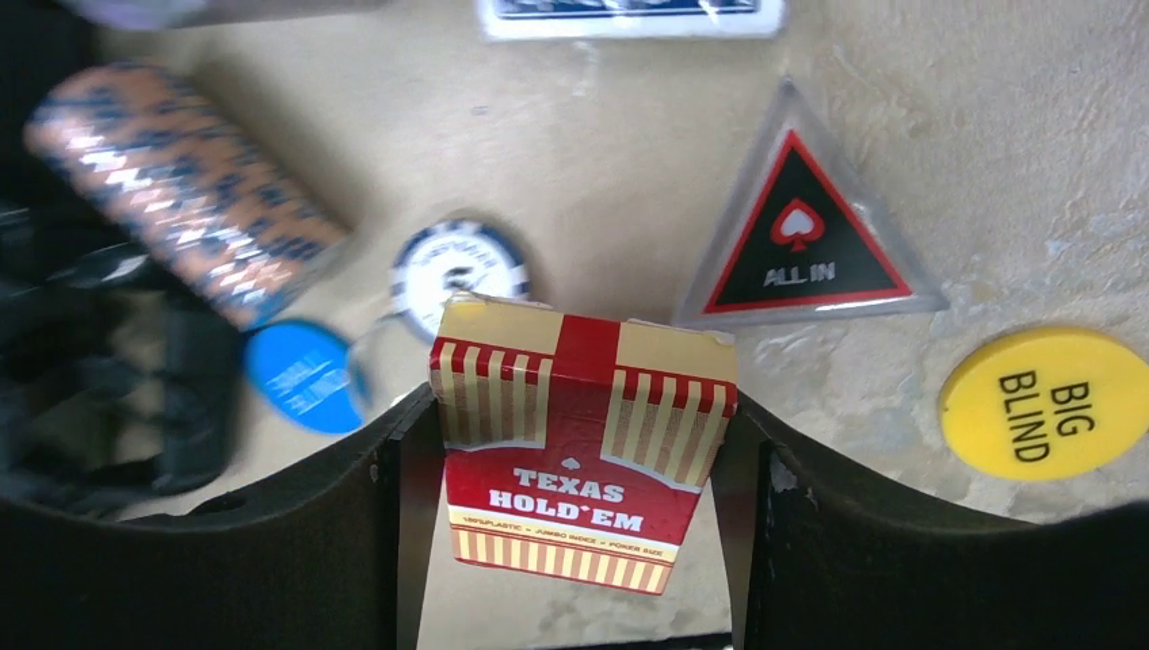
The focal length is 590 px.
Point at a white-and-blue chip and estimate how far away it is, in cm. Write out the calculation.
Location: (457, 257)
Edges: (393, 300), (513, 246)
Span in the image = sqrt((513 - 393)^2 + (300 - 246)^2) = 132 px
True span ≈ 4.1 cm
Distance = focal length * true span / span in the image = 590 * 4.1 / 132 = 18.3 cm
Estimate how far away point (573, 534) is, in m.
0.16
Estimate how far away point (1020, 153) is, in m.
0.14
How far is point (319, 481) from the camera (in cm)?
8.5
